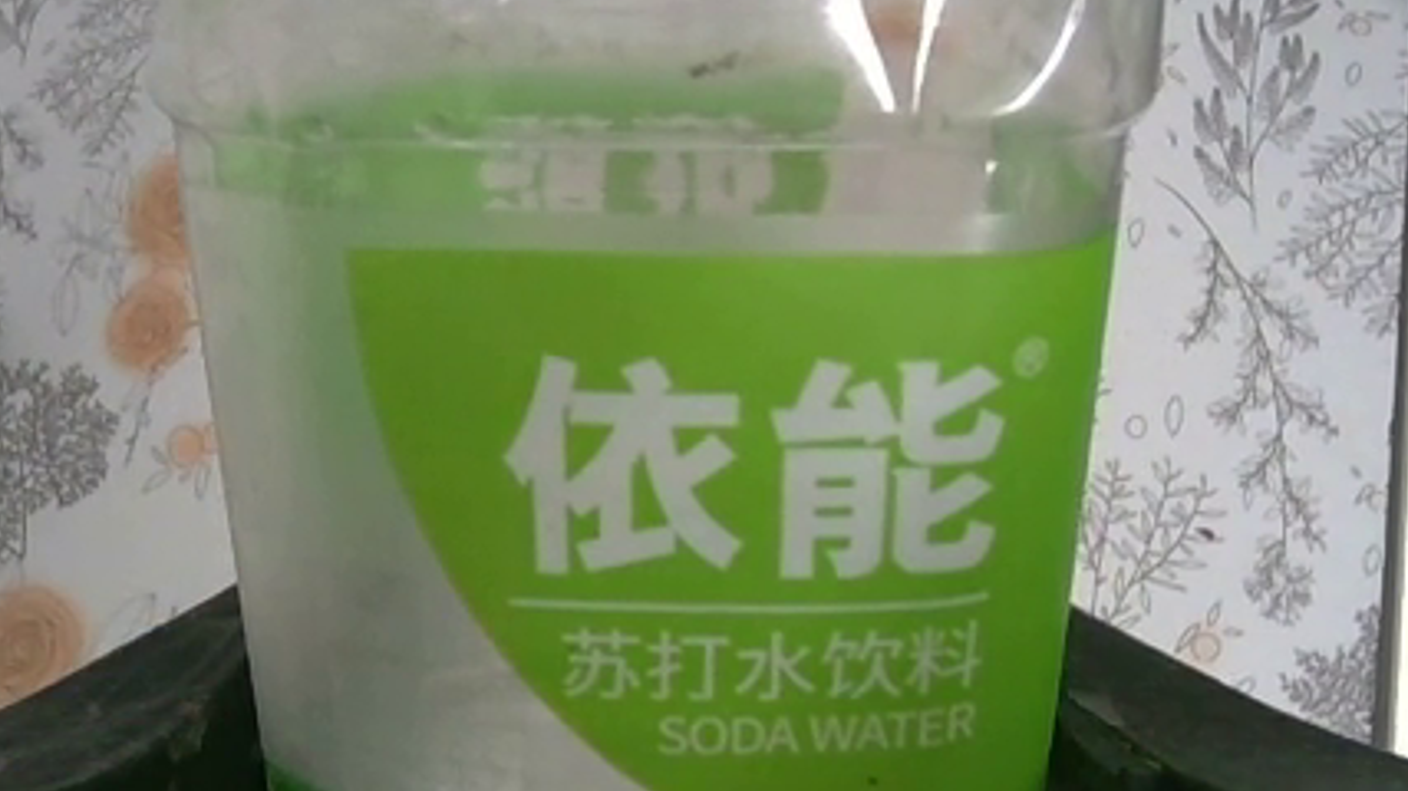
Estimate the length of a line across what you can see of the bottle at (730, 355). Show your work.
Physical size ≈ 5.0 cm
Endpoints: (209, 355), (1096, 355)
Apparent size = 1096 − 209 = 887 px
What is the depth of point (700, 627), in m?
0.068
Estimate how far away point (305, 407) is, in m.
0.070
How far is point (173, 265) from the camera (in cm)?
41.6
